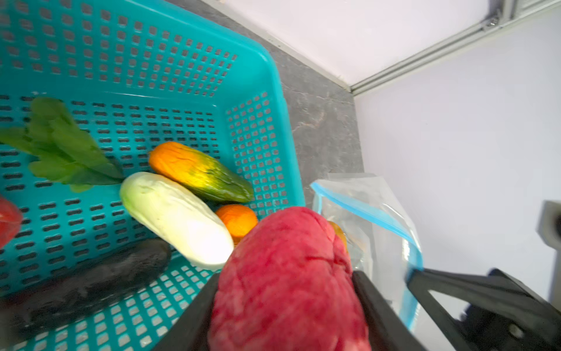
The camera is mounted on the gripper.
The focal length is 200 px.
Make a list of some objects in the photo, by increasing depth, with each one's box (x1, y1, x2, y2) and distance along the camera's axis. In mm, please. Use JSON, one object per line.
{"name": "dark purple eggplant", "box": [0, 239, 171, 348], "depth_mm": 158}
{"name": "white green vegetable", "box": [120, 172, 234, 270], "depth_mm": 194}
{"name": "teal plastic basket", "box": [0, 0, 304, 351], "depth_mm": 212}
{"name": "orange green papaya", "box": [149, 142, 253, 203], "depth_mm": 225}
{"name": "orange fruit", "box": [216, 204, 258, 246], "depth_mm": 244}

